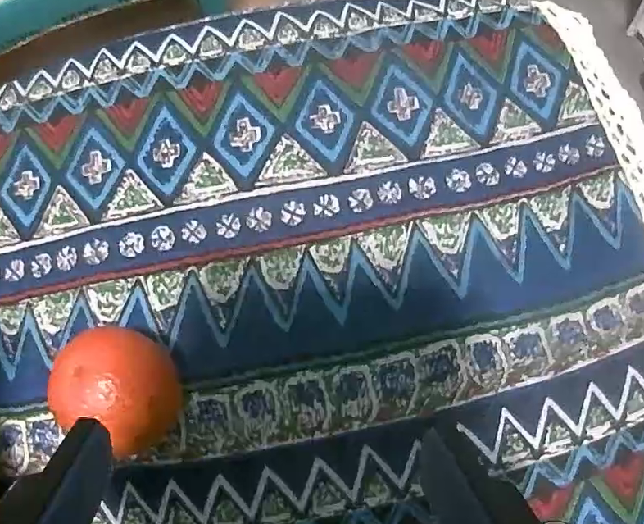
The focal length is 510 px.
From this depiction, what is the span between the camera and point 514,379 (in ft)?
0.59

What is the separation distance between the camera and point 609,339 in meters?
0.18

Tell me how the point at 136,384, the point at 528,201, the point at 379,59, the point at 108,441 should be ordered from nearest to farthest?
the point at 108,441 < the point at 136,384 < the point at 528,201 < the point at 379,59

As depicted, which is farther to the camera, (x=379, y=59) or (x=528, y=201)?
(x=379, y=59)

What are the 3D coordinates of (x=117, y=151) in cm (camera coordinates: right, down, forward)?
(-9.4, -5.3, 21.9)

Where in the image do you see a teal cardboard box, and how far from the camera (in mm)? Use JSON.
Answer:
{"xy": [56, 15], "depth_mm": 335}

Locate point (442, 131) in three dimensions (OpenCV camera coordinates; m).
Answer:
(0.056, -0.060, 0.224)

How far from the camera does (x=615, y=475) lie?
0.16m

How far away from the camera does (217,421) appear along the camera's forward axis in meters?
0.18

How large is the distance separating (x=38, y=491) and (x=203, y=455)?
10.5 centimetres

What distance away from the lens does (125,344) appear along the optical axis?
15.7cm

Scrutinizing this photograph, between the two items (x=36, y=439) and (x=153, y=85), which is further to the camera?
(x=153, y=85)

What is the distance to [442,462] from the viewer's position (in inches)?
4.02

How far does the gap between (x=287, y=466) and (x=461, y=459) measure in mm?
94

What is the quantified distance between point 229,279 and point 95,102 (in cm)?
11.2

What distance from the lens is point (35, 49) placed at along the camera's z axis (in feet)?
1.16

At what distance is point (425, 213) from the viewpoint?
0.21 meters

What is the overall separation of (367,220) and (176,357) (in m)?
0.10
